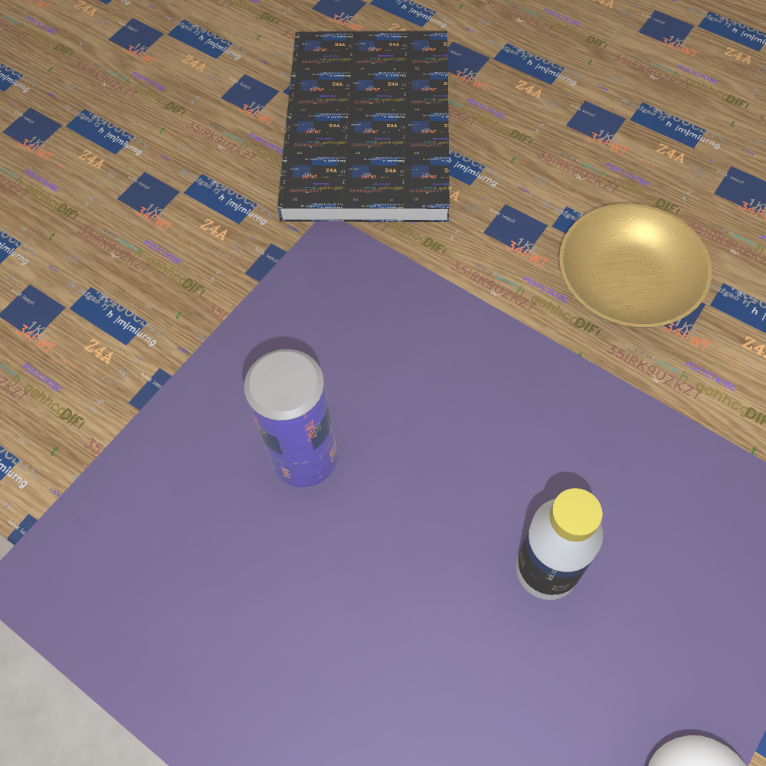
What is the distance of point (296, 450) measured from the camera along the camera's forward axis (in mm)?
604

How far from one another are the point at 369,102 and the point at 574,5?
0.27m

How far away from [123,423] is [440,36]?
50.1 centimetres

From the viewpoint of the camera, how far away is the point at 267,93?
2.862 feet

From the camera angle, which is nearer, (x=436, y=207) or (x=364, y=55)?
(x=436, y=207)

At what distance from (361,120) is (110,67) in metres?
0.28

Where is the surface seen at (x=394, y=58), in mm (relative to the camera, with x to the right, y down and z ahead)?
(11, -325, 862)

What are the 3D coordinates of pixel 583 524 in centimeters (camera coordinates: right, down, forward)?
(12.1, 8.6, 52.1)

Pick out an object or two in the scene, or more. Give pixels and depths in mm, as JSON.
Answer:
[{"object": "book", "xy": [367, 129], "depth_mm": 819}, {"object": "bowl", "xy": [635, 265], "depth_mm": 758}]

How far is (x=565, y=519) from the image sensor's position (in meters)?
0.52

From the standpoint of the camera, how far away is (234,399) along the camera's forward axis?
2.337 feet

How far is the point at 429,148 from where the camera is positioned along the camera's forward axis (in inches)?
31.74

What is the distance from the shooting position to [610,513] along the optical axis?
2.159 feet

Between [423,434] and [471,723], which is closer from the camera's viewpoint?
[471,723]

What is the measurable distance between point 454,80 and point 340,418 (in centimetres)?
39.3

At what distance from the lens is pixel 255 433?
69.8cm

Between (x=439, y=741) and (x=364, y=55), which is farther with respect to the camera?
(x=364, y=55)

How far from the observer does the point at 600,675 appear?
0.60m
